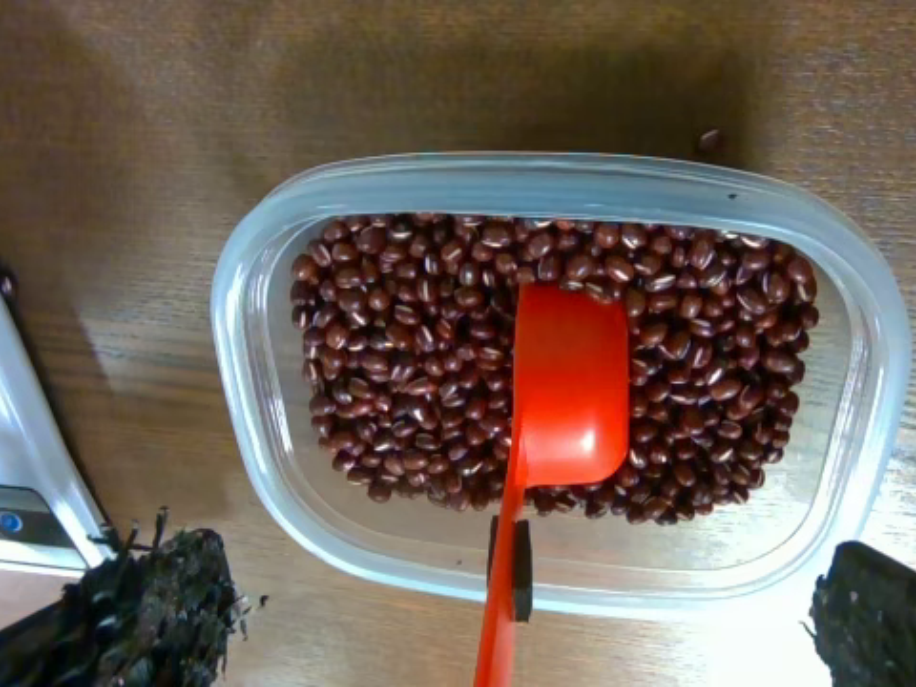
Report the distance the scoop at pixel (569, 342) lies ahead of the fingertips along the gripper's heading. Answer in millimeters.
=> 68 millimeters
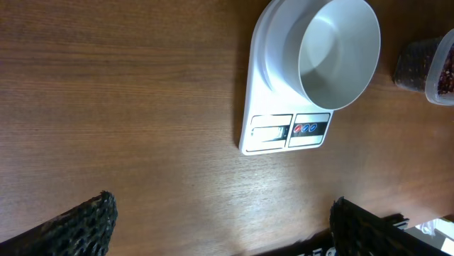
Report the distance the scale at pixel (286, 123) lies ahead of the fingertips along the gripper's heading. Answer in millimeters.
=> 230 millimeters
